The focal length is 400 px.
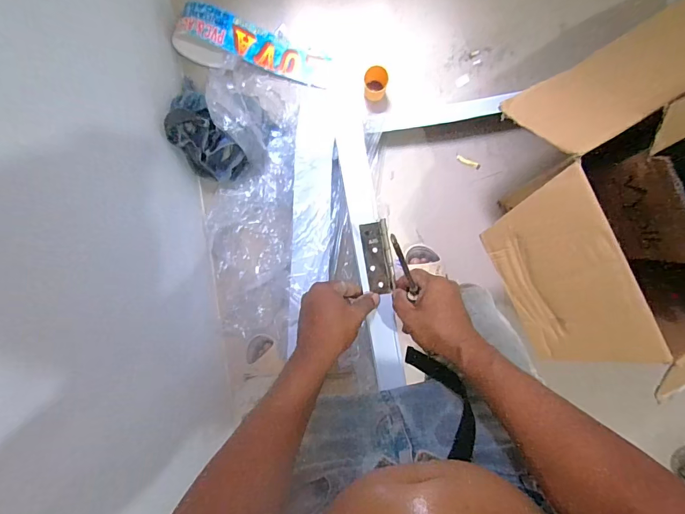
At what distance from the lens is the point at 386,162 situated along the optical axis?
1.092 meters

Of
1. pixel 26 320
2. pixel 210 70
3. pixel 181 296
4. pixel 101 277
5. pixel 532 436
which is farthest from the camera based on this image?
pixel 210 70

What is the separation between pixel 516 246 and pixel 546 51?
2.106 feet

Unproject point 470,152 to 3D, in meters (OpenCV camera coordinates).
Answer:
(0.347, -0.285, 1.080)

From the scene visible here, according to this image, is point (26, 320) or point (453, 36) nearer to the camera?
point (26, 320)

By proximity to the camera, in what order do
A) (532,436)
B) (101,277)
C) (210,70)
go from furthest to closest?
(210,70)
(101,277)
(532,436)

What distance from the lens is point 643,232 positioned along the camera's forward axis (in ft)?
2.536

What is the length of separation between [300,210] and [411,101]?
0.417 meters

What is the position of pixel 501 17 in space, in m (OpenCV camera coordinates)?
(0.423, -0.639, 1.060)

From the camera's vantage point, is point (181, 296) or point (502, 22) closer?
point (181, 296)

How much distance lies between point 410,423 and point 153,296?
0.558m

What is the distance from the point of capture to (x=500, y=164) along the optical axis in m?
1.064

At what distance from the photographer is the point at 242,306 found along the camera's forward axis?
3.578 feet

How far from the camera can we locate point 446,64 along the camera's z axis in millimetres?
1057

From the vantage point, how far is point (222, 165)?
3.381ft

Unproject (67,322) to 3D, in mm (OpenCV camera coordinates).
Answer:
(-380, 91, 548)

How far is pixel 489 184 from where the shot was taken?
1081 millimetres

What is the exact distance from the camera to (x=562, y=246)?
2.336 feet

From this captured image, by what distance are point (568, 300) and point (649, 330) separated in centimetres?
13.2

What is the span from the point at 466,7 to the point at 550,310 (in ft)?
2.683

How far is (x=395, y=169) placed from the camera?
43.19 inches

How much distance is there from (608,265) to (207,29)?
101.9cm

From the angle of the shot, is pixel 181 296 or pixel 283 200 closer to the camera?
pixel 181 296
